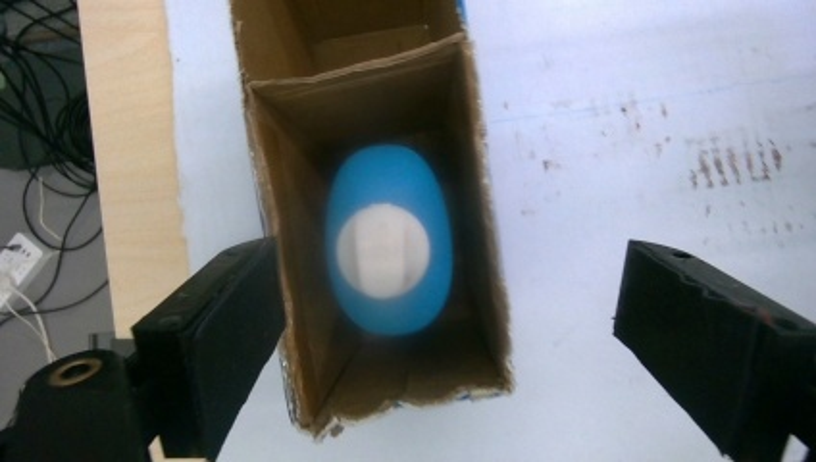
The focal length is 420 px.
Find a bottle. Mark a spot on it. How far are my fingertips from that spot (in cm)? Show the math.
Where the fingertips would meet: at (444, 259), depth: about 11.4 cm
Bottle: at (389, 253), depth: about 13.8 cm
Ahead = object depth - fingertip depth = 13.8 - 11.4 = 2.4 cm
Right of the fingertips: about -1.6 cm
Down from the fingertips: about 0.0 cm
Straight-line distance = sqrt(ahead^2 + right^2 + down^2) = sqrt(2.4^2 + (-1.6)^2 + 0.0^2) = 2.9 cm
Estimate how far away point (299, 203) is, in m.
0.22
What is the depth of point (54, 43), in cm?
103.5
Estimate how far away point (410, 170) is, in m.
0.17
